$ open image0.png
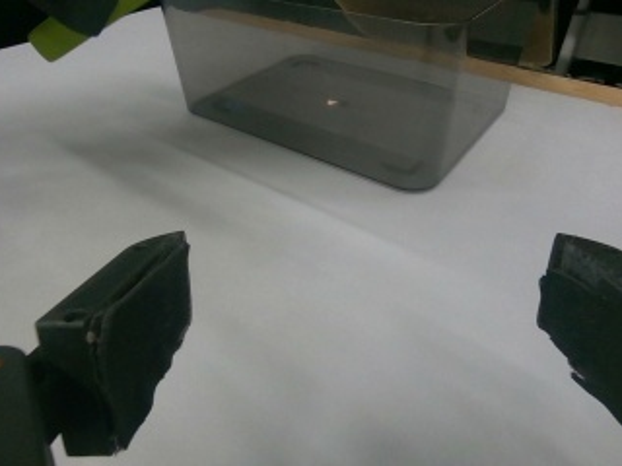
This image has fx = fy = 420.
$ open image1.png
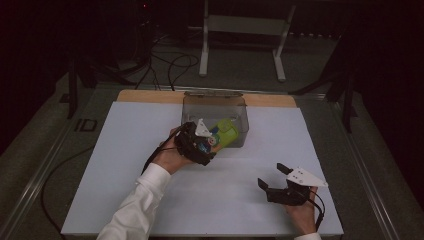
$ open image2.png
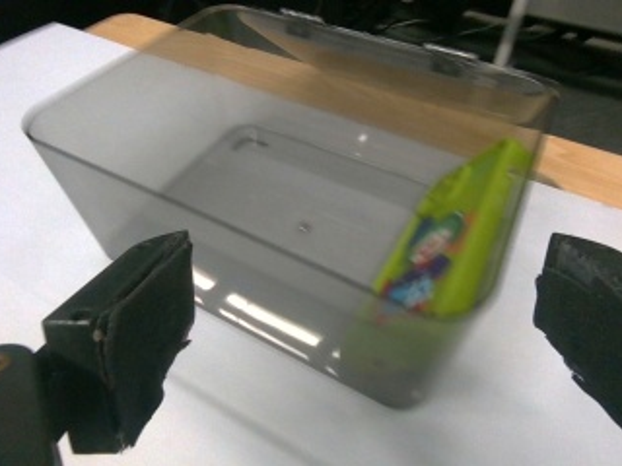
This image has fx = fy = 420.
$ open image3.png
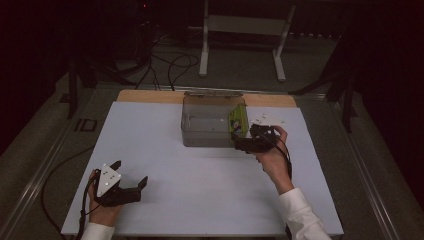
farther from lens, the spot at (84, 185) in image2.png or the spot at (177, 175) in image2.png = spot at (177, 175) in image2.png
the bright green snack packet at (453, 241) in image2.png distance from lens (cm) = 21
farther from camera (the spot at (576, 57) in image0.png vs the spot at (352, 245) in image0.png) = spot at (576, 57) in image0.png
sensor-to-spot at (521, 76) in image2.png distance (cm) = 23
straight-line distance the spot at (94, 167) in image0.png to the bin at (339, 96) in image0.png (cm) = 18
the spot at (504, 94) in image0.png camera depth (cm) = 31
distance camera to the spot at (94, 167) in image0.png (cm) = 30
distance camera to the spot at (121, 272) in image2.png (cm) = 7
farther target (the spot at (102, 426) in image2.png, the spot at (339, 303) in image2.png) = spot at (339, 303) in image2.png
